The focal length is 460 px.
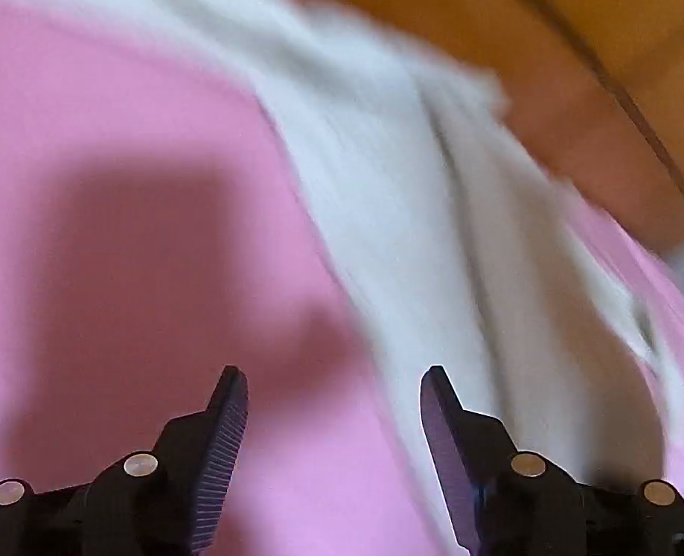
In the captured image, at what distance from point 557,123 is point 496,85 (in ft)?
0.462

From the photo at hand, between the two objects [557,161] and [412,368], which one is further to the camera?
[557,161]

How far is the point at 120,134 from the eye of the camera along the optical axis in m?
0.218

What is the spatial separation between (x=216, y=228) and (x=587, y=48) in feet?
1.673

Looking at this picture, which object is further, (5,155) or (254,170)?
(254,170)

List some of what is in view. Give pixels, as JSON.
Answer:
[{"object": "sweater", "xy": [410, 186]}]

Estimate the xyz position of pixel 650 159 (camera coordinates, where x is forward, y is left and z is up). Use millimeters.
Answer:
(676, -561, 208)

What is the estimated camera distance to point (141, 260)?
197 mm

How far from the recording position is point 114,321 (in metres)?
0.177

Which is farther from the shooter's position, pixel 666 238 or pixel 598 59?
pixel 666 238

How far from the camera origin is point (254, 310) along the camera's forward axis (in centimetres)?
22.0

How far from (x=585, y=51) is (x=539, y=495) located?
580 mm

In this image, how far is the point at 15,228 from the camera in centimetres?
16.4

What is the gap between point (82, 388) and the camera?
15.7 cm

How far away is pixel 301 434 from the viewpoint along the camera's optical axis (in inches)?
7.92

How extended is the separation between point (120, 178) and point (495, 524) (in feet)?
0.711

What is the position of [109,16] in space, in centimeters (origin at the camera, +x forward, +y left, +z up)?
(25.1, 16.2, 18.0)

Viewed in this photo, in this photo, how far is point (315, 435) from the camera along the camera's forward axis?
0.205m
